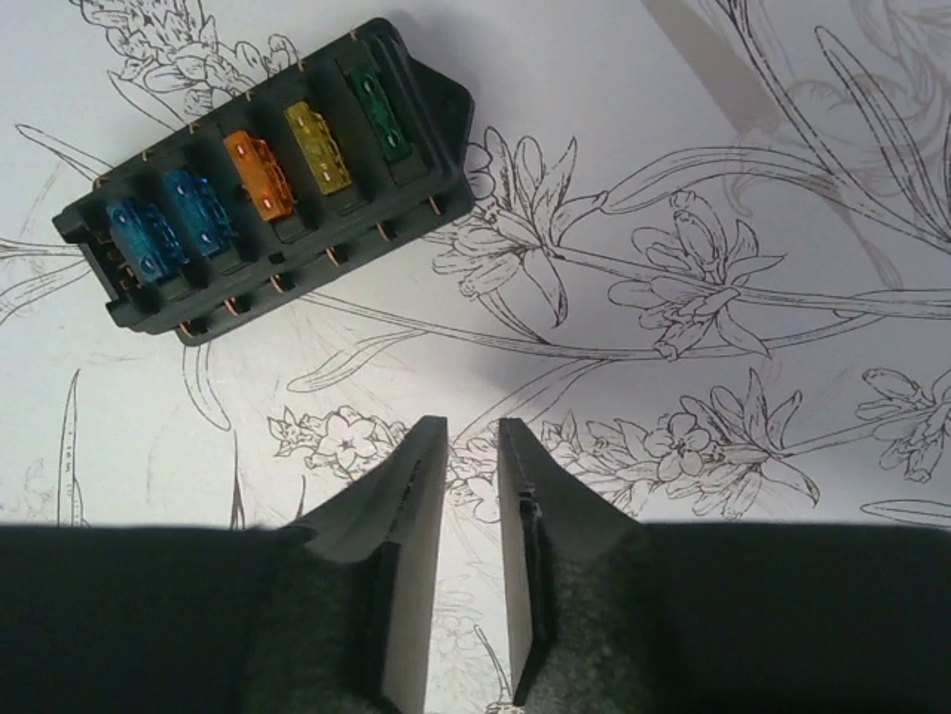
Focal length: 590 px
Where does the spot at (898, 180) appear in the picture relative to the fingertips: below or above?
Above
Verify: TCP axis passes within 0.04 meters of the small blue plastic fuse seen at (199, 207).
No
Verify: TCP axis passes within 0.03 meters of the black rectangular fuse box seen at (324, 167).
No
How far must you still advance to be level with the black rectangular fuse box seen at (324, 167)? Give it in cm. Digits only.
3.0
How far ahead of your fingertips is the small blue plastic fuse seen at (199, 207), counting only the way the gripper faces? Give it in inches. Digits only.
1.1
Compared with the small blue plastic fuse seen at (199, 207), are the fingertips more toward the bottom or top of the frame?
Bottom
